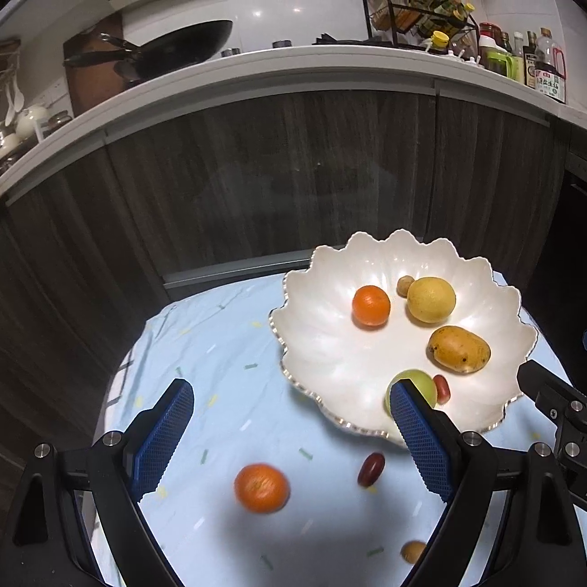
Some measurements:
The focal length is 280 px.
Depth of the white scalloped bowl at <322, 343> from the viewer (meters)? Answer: Approximately 0.307 meters.
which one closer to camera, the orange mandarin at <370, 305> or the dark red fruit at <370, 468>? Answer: The dark red fruit.
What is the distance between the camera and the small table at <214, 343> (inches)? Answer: Approximately 13.3 inches.
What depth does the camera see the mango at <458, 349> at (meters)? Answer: Approximately 0.243 meters.
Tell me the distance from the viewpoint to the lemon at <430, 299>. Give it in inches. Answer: Approximately 11.1 inches.
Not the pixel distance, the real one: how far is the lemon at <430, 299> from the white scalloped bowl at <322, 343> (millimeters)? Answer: Approximately 133 millimeters.
